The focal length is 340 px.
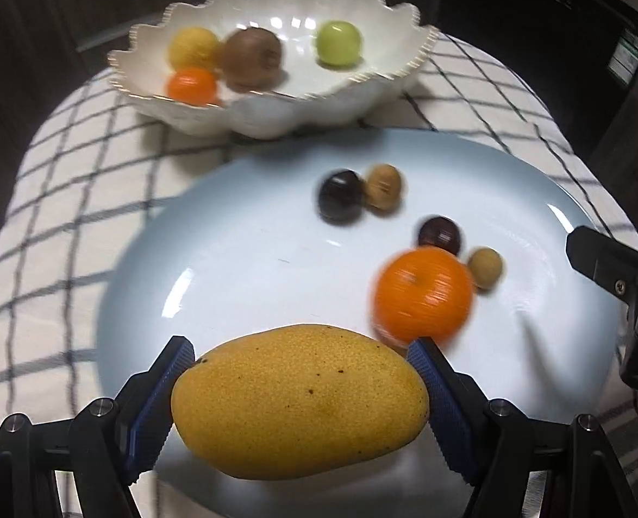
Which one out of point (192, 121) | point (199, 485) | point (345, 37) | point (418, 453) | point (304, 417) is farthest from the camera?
point (345, 37)

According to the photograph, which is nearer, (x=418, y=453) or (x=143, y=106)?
(x=418, y=453)

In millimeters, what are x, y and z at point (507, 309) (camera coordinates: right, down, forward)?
(110, 30, 172)

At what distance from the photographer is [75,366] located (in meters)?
0.151

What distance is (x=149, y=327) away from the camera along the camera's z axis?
0.156m

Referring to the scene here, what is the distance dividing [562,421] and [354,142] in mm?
214

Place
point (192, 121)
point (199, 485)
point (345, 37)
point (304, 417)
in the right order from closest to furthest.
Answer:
point (304, 417), point (199, 485), point (192, 121), point (345, 37)

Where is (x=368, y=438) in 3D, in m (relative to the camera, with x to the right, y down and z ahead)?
(0.014, 0.047, 0.078)

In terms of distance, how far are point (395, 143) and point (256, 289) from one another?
0.453 feet

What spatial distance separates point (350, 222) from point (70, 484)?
0.759 feet

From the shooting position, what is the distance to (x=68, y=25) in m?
0.512

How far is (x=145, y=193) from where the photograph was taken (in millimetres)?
220

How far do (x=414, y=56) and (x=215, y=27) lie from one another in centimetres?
23.6

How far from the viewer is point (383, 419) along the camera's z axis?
81 mm

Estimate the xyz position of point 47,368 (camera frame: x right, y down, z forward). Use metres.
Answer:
(-0.167, 0.070, 0.147)

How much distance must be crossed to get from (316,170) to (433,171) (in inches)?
3.28

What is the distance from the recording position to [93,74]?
668 millimetres

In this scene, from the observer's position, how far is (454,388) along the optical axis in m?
0.083

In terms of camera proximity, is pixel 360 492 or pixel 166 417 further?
pixel 360 492

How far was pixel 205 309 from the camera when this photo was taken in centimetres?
17.0

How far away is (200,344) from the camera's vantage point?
0.160 meters

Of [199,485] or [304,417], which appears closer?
[304,417]

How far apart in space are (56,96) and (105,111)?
2.421 feet
